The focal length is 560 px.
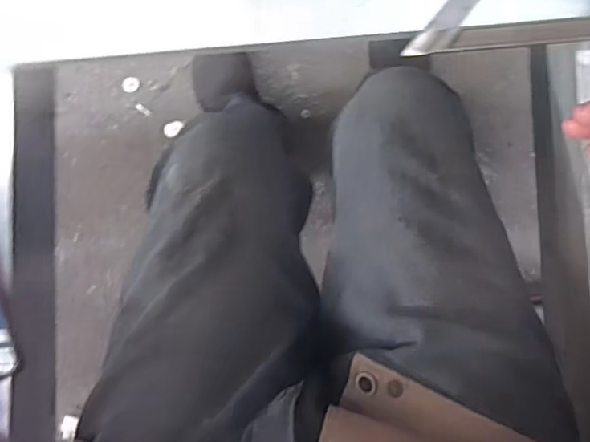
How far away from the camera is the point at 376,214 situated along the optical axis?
1.419 feet

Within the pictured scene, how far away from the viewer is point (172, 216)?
460 mm

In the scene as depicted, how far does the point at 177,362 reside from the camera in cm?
42.0

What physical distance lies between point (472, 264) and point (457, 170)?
3.08 inches

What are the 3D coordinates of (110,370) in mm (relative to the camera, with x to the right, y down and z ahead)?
(-123, 101, 436)

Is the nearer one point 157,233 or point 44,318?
point 157,233

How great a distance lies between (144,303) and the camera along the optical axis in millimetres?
441

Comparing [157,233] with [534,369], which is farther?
[157,233]

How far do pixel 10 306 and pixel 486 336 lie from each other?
1.175ft

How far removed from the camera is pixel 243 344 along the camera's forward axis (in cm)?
43.3

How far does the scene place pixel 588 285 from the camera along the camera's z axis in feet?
1.42

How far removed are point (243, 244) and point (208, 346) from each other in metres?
0.08

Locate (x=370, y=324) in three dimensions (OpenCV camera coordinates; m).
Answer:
(0.061, 0.078, 0.435)

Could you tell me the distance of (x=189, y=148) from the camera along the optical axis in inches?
18.87

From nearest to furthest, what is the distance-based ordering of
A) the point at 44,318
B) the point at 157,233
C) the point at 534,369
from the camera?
the point at 534,369, the point at 157,233, the point at 44,318

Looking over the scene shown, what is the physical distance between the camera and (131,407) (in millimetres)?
427

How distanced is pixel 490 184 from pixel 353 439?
701 millimetres

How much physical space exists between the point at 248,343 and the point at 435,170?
0.19 meters

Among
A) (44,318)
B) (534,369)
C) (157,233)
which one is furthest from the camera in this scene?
(44,318)

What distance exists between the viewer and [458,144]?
1.475 feet

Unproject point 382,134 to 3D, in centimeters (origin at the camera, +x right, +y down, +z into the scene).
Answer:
(7.2, -7.0, 43.9)

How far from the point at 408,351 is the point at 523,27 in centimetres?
26.8
